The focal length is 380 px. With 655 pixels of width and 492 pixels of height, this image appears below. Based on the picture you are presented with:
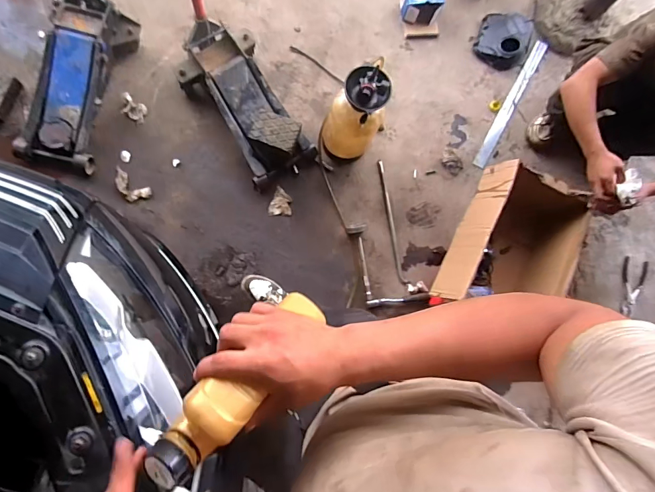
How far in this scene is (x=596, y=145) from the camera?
1.15 metres

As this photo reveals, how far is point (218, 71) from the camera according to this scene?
1.34 metres

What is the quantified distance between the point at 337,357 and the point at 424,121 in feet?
4.51

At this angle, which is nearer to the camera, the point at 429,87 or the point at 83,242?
the point at 83,242

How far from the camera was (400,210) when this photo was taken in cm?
148.0

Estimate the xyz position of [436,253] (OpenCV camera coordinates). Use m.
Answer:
(0.399, 0.032, 1.468)

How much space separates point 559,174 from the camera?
155.9 cm

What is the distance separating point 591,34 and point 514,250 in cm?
93.6

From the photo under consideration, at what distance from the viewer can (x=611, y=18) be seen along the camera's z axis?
1.60 m

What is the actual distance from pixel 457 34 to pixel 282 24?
702 mm

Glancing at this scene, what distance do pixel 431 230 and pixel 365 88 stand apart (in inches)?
24.27

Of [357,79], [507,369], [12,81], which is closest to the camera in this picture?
[507,369]

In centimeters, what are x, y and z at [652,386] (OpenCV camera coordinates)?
(17.8, 7.8, 22.4)

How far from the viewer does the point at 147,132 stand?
1.38 m

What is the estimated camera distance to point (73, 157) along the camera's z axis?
1.28 meters

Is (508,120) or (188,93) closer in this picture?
(188,93)

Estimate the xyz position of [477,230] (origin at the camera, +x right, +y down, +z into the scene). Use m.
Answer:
(0.477, -0.047, 1.278)

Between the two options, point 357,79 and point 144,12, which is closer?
point 357,79

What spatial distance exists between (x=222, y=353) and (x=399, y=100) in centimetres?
145.5

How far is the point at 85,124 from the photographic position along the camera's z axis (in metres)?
1.30

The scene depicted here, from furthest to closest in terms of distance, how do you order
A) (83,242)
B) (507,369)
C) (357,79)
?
(357,79)
(83,242)
(507,369)

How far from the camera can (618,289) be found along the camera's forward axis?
1.46 meters

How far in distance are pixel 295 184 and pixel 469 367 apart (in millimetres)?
1147
